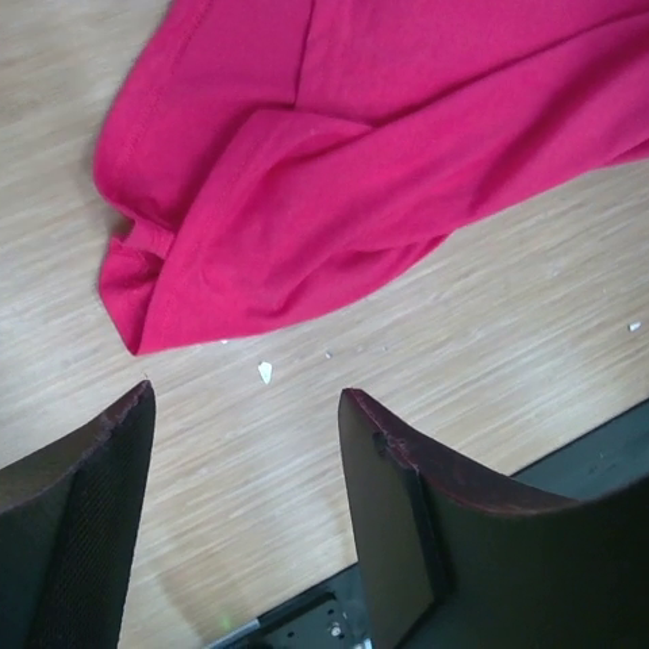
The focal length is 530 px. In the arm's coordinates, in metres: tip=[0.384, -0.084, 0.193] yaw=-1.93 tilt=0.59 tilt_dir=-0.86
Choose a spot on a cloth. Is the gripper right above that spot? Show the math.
Cloth: pixel (295, 148)
Going straight down, the gripper lands at: (158, 254)
Offset right in the image ≈ 0.081 m
Offset up in the image ≈ 0.058 m
Image right, in the arm's axes = (cos(yaw), sin(yaw)) = (cos(-1.93), sin(-1.93)) = (-0.352, -0.936)
Image up, in the arm's axes = (-sin(yaw), cos(yaw)) = (0.936, -0.352)
Move = offset right × image right + offset up × image up = 0.081 × (-0.352, -0.936) + 0.058 × (0.936, -0.352) = (0.026, -0.096) m
New position = tip + move = (0.384, -0.084) + (0.026, -0.096) = (0.410, -0.180) m
Distance to move = √(0.026² + (-0.096)²) = 0.099 m
Lined up (within 0.02 m)? 0.099 ≥ 0.02, so no
